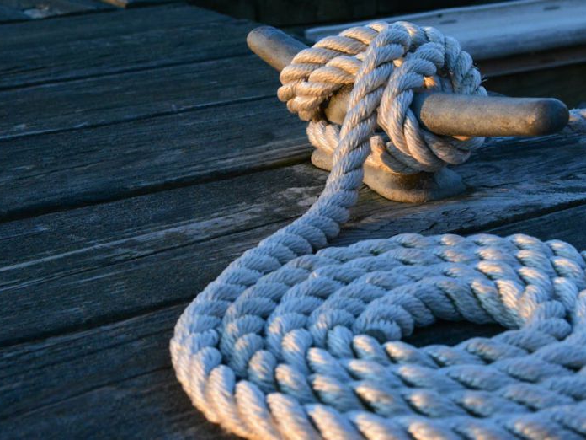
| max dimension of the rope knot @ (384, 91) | 15.0 centimeters |
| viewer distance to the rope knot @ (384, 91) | 100.6 centimeters |
